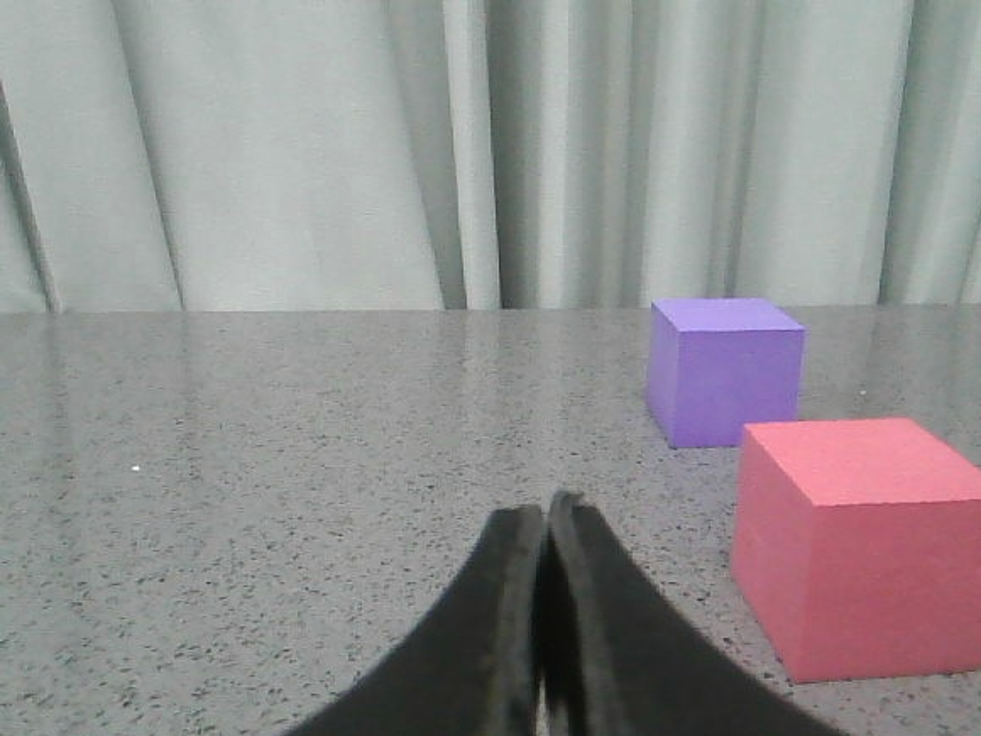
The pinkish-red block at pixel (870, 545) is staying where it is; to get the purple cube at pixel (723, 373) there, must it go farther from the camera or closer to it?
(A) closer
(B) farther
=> A
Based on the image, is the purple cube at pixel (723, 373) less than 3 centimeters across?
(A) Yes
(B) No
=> B
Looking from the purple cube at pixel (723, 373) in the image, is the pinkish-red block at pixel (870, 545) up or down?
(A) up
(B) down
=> B
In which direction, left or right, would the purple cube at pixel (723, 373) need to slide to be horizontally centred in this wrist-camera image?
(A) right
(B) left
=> B
